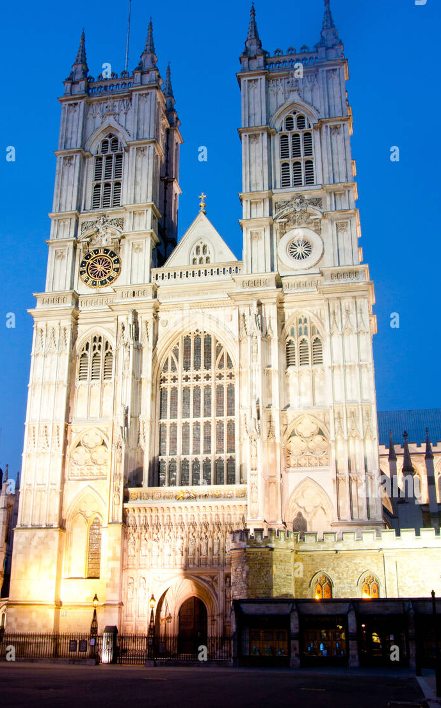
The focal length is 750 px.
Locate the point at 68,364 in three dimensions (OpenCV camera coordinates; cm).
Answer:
(-849, 59, 4182)

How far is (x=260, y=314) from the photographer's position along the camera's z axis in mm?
39362

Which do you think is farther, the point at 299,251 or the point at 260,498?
the point at 299,251

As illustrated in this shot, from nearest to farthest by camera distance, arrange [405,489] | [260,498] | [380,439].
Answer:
[260,498], [405,489], [380,439]

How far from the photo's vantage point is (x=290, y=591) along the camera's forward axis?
97.0 feet

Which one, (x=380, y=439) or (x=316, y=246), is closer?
(x=316, y=246)

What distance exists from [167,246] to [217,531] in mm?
20342

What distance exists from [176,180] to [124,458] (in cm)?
2215

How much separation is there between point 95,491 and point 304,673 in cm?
2013

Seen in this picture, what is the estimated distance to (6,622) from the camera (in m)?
37.6

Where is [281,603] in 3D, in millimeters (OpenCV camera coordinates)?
(2074, 8425, 25465)

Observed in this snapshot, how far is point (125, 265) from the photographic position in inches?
1710

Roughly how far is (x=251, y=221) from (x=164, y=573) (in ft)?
64.3

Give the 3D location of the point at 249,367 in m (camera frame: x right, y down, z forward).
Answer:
(1.47, 0.67, 38.55)

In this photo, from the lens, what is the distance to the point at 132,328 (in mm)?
40833

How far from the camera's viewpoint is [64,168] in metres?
46.7

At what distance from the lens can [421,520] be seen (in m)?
50.0

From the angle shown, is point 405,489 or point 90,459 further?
point 405,489

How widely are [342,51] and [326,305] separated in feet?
54.5

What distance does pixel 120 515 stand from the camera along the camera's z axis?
36870 mm

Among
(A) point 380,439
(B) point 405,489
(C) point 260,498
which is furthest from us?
(A) point 380,439

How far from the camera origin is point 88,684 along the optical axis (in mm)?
17078

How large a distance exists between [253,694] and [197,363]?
2798 centimetres
